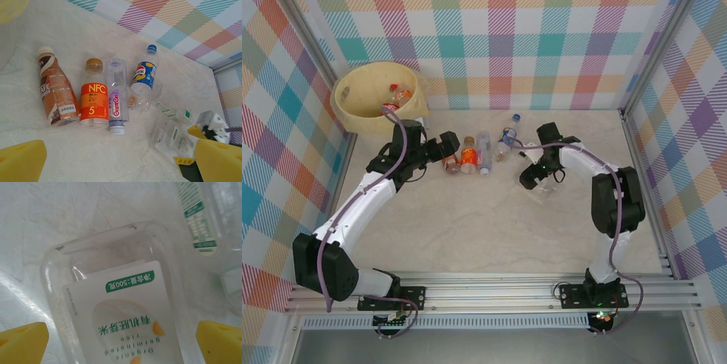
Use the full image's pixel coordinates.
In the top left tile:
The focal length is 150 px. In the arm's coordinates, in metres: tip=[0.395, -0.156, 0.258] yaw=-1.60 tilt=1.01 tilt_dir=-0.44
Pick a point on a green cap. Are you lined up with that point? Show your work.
Green cap: at (187, 114)
Spot straight below the gripper: (51, 156)
Error right in the image ≈ 0.355 m
Error up in the image ≈ 0.117 m
Image right, in the arm's axes = (cos(yaw), sin(yaw)) = (cos(-1.60), sin(-1.60)) = (-0.029, -1.000)
Image up, in the arm's axes = (-sin(yaw), cos(yaw)) = (1.000, -0.029)
Move = error right · image right + error up · image up = 0.355 · (-0.029, -1.000) + 0.117 · (1.000, -0.029) = (0.107, -0.358) m
New position = tip + move = (0.395, -0.156) + (0.107, -0.358) = (0.502, -0.514) m
Length of the move = √(0.107² + (-0.358)²) = 0.374 m
Lined up (within 0.02 m)? 0.374 ≥ 0.02, so no
